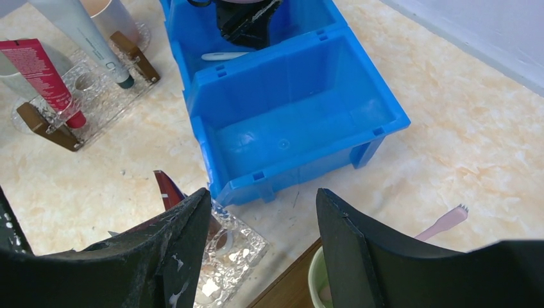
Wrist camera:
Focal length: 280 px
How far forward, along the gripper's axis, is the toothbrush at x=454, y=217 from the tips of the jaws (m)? About 0.015 m.
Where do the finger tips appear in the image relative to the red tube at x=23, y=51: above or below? Below.
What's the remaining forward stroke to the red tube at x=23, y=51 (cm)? About 23.9 cm.
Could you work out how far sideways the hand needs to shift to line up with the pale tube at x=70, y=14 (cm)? Left by 25.0 cm.
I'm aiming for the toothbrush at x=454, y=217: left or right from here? Right.
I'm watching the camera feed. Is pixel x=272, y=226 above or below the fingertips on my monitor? Below.
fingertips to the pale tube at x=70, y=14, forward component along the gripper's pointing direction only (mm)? About 280 mm.
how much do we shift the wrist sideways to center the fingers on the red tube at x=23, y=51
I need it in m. Left by 0.304 m.
